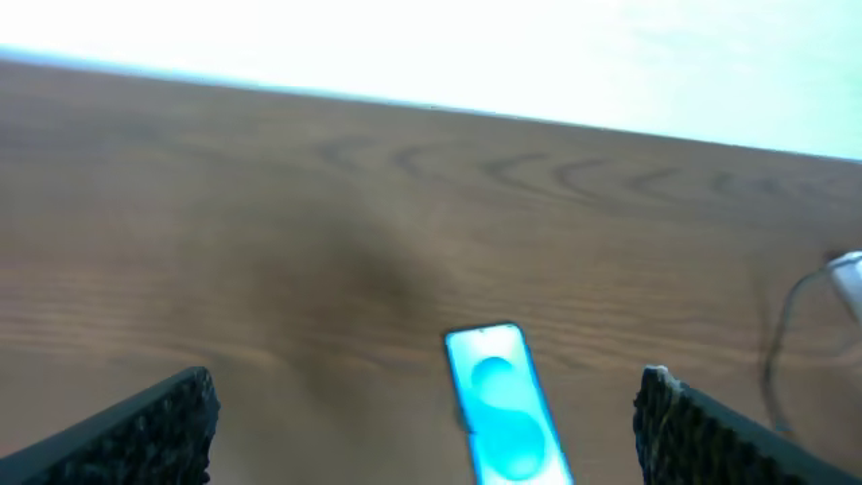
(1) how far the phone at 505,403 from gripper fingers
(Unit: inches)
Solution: 11.8 in
